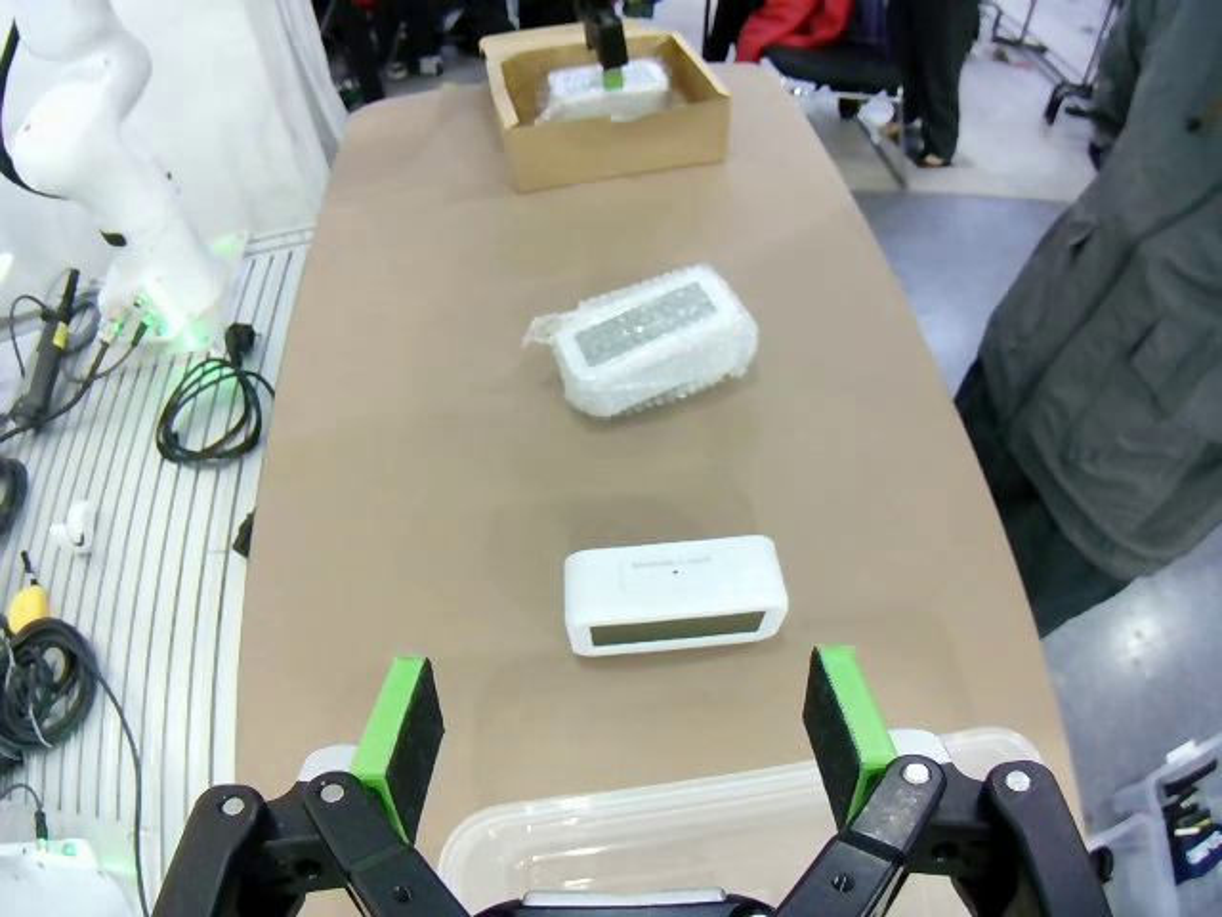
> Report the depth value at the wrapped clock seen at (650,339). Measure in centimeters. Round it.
About 52 centimeters from the camera.
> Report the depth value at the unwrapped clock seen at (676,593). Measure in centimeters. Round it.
About 41 centimeters from the camera.
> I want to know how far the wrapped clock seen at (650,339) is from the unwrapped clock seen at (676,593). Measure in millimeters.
Best guess: 206 millimeters.
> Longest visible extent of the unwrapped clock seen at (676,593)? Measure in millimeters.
I'd say 131 millimeters.
